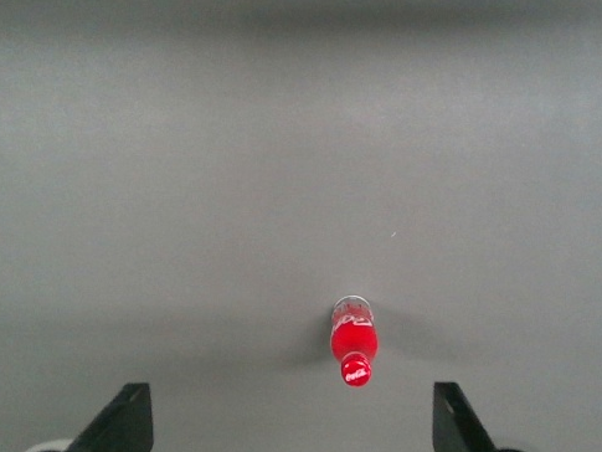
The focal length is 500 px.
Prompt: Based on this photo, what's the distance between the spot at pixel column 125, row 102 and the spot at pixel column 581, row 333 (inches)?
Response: 25.3in

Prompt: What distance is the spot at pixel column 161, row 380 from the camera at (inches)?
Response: 26.6in

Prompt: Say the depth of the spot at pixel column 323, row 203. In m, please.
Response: 0.618m

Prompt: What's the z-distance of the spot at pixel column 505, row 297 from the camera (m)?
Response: 0.621m

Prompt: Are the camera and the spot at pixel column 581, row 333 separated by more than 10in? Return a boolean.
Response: true

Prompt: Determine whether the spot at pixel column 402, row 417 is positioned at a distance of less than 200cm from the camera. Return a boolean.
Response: true

